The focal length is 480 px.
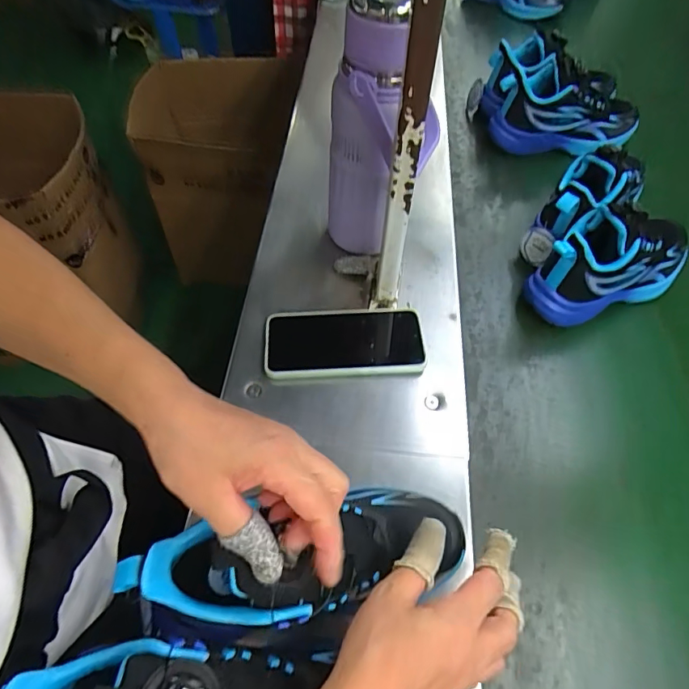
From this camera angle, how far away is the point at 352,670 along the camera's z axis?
24.4cm

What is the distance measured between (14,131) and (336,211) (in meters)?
0.905

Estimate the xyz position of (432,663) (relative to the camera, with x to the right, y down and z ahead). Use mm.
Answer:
(46, 168, 255)

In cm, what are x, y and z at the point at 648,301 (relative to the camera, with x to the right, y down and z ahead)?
(36.7, -5.2, 58.6)

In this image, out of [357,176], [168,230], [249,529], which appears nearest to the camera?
[249,529]

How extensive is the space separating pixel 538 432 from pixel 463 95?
624 millimetres

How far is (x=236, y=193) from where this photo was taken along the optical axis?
1077 millimetres

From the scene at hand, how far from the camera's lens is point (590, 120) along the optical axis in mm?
720

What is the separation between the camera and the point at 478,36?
3.379ft

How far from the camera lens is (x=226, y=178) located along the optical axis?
1055 millimetres

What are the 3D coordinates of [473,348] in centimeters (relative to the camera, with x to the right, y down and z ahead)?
(14.5, 0.5, 54.4)

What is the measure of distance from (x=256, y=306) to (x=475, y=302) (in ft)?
0.843

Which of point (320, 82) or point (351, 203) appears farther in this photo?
point (320, 82)

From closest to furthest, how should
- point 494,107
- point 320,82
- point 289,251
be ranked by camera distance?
point 289,251, point 494,107, point 320,82

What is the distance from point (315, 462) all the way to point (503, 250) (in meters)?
0.470

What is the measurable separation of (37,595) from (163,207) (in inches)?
41.81

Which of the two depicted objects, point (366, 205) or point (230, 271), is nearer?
point (366, 205)

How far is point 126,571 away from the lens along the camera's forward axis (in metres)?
0.288

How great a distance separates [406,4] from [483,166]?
1.331 ft

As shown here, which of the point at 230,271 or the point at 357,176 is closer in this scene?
the point at 357,176

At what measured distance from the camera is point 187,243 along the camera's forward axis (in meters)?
1.296

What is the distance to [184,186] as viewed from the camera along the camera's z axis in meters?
1.106

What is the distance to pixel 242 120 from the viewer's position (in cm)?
123.9
